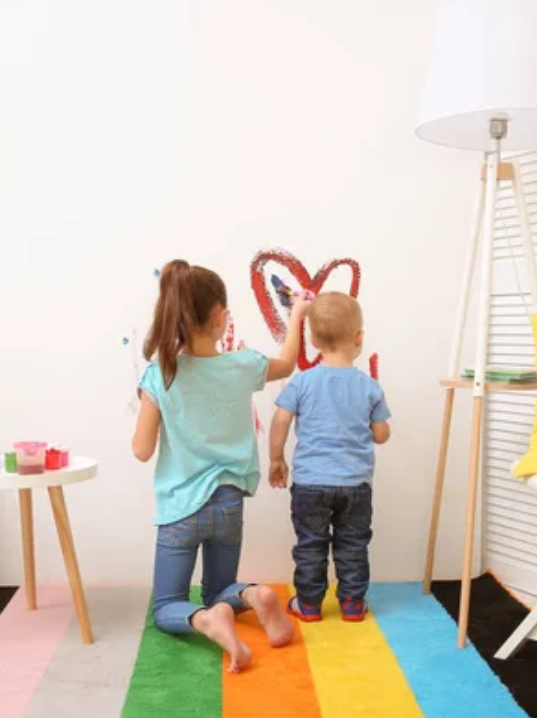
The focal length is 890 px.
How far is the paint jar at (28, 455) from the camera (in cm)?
225.0
